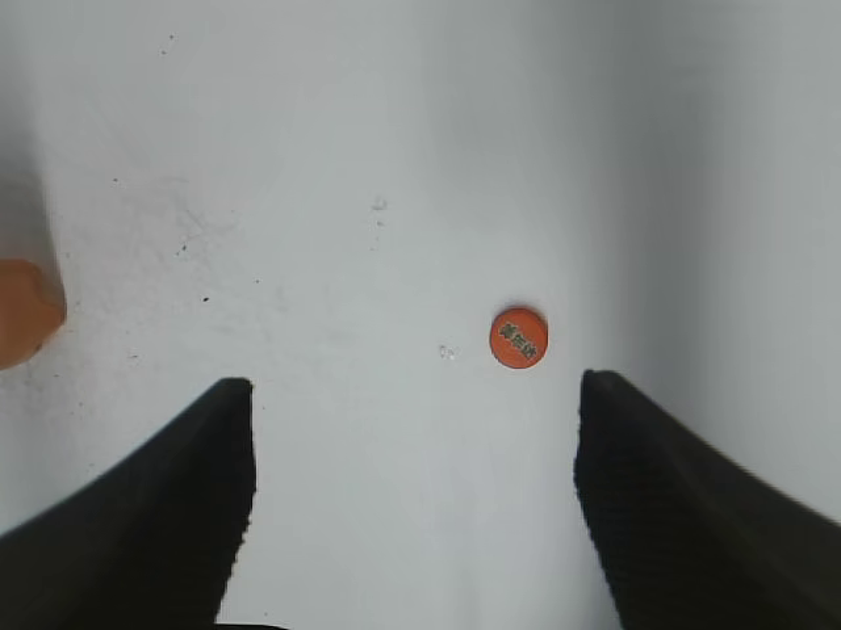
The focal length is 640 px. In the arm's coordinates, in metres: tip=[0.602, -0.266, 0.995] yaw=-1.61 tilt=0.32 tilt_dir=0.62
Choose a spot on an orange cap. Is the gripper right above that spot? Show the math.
Orange cap: pixel (518, 331)
Spot straight below the gripper: (491, 267)
Offset right in the image ≈ 0.015 m
Offset up in the image ≈ -0.031 m
Image right, in the arm's axes = (cos(yaw), sin(yaw)) = (cos(-1.61), sin(-1.61)) = (-0.039, -0.999)
Image up, in the arm's axes = (-sin(yaw), cos(yaw)) = (0.999, -0.039)
Move = offset right × image right + offset up × image up = 0.015 × (-0.039, -0.999) + (-0.031) × (0.999, -0.039) = (-0.032, -0.014) m
Target = tip + move = (0.602, -0.266) + (-0.032, -0.014) = (0.570, -0.280) m
Distance to move = √((-0.032)² + (-0.014)²) = 0.035 m
Lined up (within 0.02 m)? 0.035 ≥ 0.02, so no
